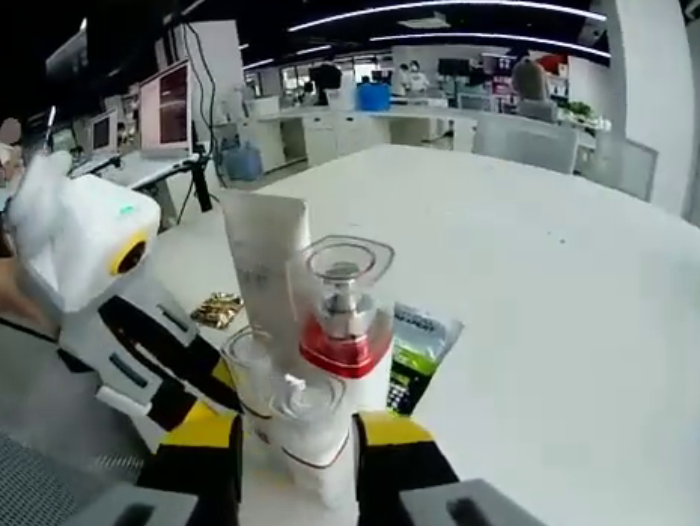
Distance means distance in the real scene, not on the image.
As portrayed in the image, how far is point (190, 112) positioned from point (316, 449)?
694 millimetres

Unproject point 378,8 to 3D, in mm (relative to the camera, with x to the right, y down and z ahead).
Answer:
(672, -4129, 3944)

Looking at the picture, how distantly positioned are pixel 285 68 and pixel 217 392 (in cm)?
614.3

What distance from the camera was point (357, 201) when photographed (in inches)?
25.53

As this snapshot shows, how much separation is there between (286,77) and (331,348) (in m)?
6.128

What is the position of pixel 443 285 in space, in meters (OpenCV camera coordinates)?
(0.116, 0.027, 0.382)

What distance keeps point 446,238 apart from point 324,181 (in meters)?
0.405

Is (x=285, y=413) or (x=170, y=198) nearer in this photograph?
(x=285, y=413)

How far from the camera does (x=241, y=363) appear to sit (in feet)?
0.453

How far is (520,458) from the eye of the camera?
0.184 m

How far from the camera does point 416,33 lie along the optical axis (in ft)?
15.470

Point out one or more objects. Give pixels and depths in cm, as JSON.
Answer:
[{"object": "white table", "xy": [542, 259], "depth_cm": 41.8}, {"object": "dark sachet", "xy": [419, 342], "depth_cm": 29.9}, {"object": "white tube", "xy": [267, 263], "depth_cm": 14.8}]

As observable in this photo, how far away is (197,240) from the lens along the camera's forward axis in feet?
1.773

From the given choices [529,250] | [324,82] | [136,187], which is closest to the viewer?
[529,250]

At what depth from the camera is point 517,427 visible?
0.209 meters

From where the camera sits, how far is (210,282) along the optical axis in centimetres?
41.6

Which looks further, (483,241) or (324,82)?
(324,82)

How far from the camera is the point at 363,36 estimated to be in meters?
4.894
